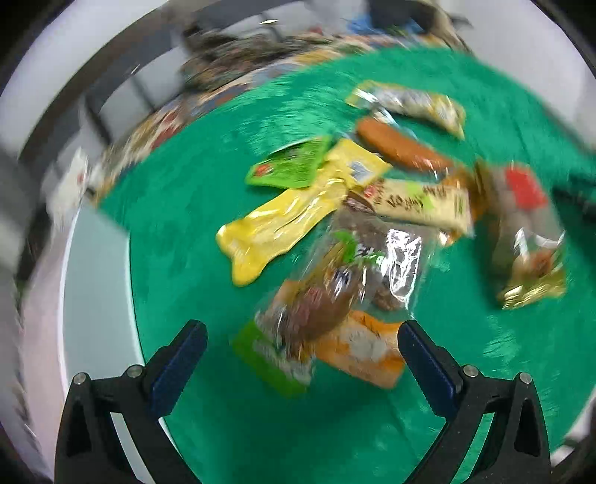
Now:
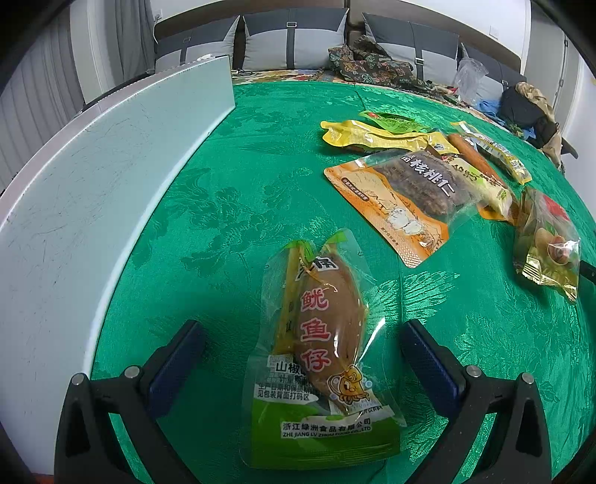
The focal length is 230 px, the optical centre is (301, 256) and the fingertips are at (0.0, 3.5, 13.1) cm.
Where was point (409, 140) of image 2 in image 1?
[321, 193]
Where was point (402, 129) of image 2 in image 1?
[304, 173]
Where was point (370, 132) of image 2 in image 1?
[275, 221]
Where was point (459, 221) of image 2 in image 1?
[427, 281]
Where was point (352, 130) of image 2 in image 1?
[257, 235]
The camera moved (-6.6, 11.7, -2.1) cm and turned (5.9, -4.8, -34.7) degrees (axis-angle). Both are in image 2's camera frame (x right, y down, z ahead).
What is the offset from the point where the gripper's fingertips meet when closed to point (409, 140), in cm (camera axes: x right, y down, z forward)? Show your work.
Same point in image 1: (321, 193)
Lens distortion: too large to triangulate
Estimated depth ≈ 20.6 cm
Right of the camera ≈ 11.6 cm
Down from the camera ≈ -12.5 cm
From the fingertips = (right, down, depth) - fingertips = (11.6, -12.5, 20.6) - (0.0, 3.5, 13.1) = (11.6, -16.0, 7.5) cm
Between the fingers? no
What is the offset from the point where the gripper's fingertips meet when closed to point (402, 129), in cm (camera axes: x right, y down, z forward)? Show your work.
Same point in image 1: (304, 173)
Lens distortion: too large to triangulate
Estimated depth ≈ 22.5 cm
Right of the camera ≈ 12.0 cm
Down from the camera ≈ -15.2 cm
From the fingertips = (right, down, depth) - fingertips = (12.0, -15.2, 22.5) - (0.0, 3.5, 13.1) = (12.0, -18.7, 9.4) cm
Between the fingers? no
